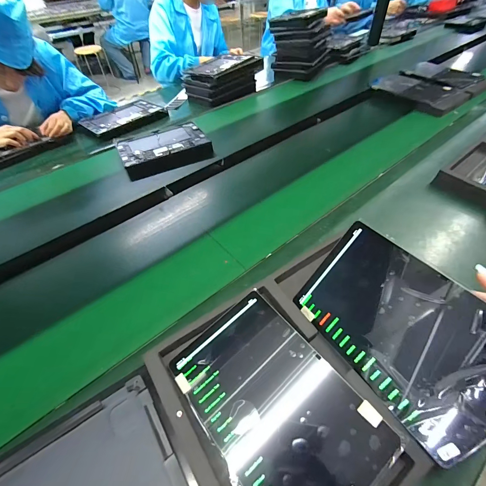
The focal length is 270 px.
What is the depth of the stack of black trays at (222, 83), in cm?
107.2
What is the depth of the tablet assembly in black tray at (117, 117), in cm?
97.8
